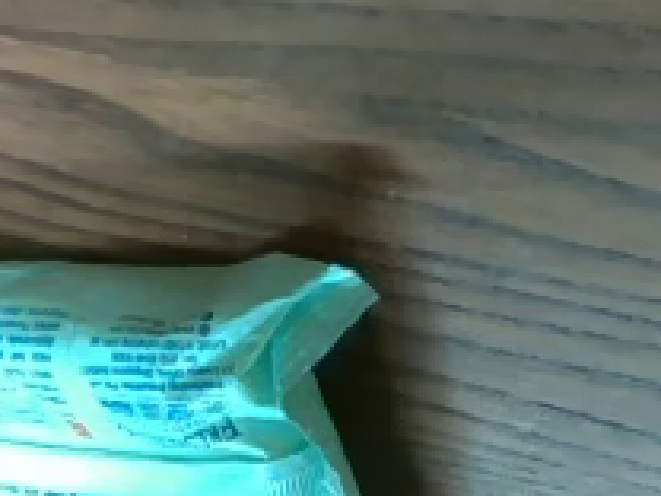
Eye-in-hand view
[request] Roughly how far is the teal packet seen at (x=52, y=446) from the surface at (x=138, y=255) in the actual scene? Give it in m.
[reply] Straight line: 0.034 metres.
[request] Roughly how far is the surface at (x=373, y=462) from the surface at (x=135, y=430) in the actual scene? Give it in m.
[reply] Straight line: 0.044 metres.
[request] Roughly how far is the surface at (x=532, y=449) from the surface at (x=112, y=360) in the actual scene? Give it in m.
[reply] Straight line: 0.068 metres.
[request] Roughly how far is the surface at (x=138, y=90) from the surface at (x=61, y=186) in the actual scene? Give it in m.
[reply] Straight line: 0.024 metres.
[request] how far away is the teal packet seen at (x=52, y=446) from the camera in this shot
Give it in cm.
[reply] The teal packet seen at (x=52, y=446) sits about 17.7 centimetres away.
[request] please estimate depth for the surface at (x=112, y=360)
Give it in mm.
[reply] Its depth is about 161 millimetres.
